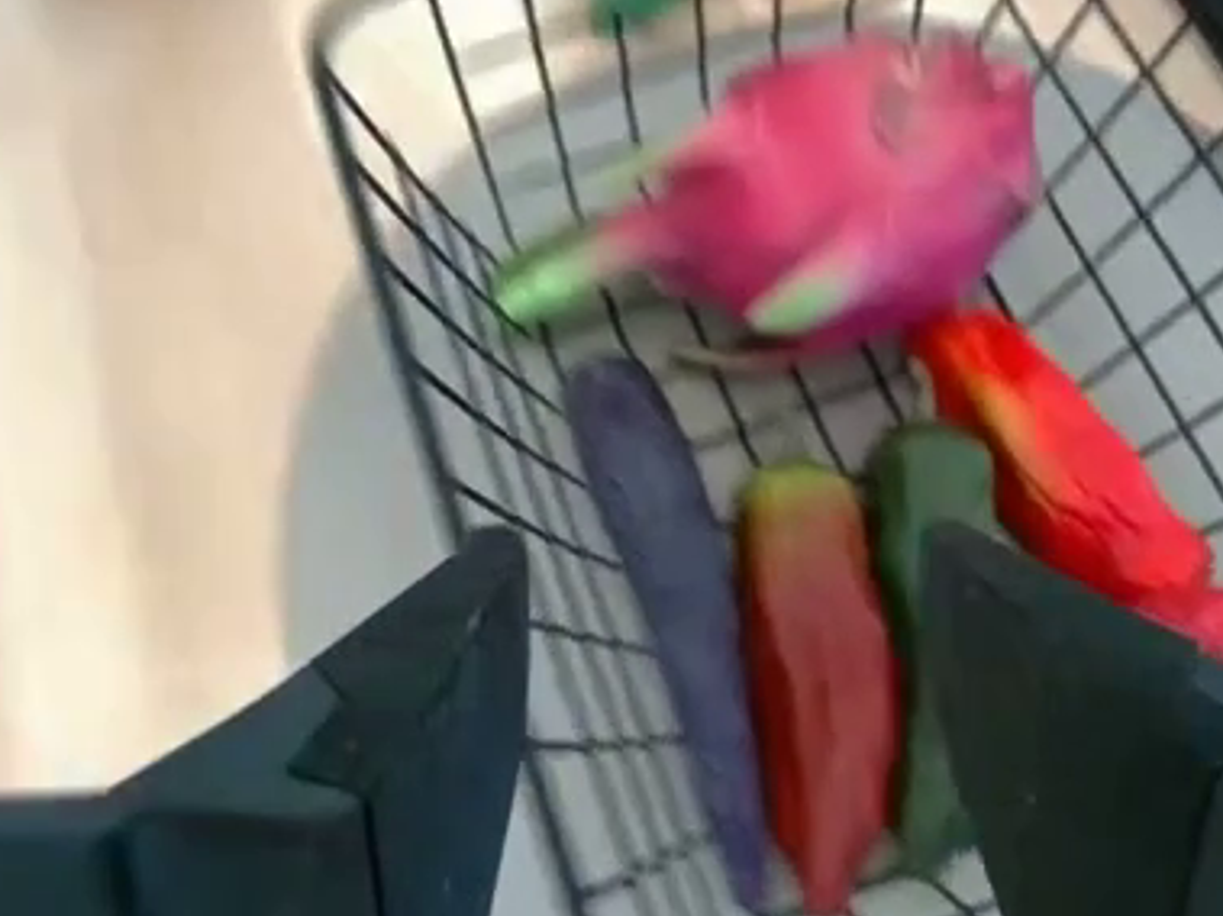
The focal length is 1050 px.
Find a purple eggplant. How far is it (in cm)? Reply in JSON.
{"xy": [672, 591], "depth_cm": 30.4}
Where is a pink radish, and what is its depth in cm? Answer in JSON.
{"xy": [863, 172], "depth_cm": 27.8}
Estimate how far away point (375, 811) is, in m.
0.06
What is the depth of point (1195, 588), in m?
0.29
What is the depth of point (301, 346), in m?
0.38
